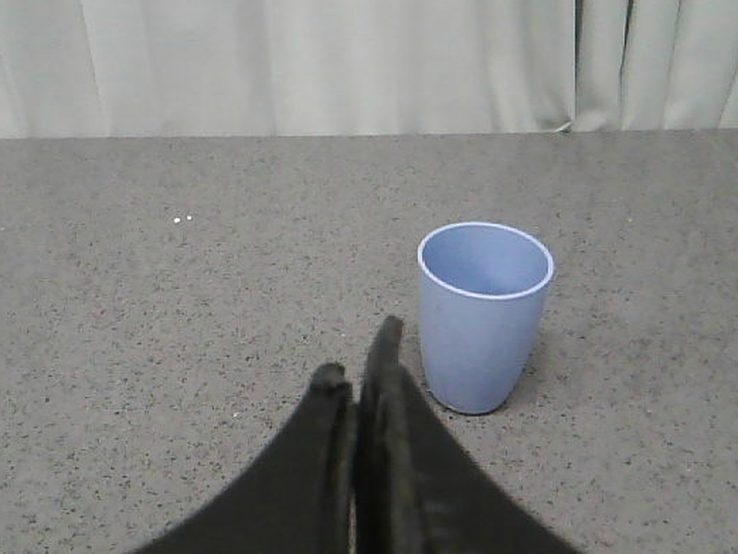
From where the picture was taken, the spot at pixel [102, 16] is about 0.690 m away.
Seen from the camera, the spot at pixel [421, 115] lies at a depth of 0.784 m.
For the spot at pixel [81, 476] versus the spot at pixel [296, 247], the deeper object is the spot at pixel [296, 247].
From the camera's viewpoint, the farther of the spot at pixel [640, 322] and the spot at pixel [172, 116] is the spot at pixel [172, 116].
In camera coordinates, the spot at pixel [631, 126] has a depth of 0.810 m.
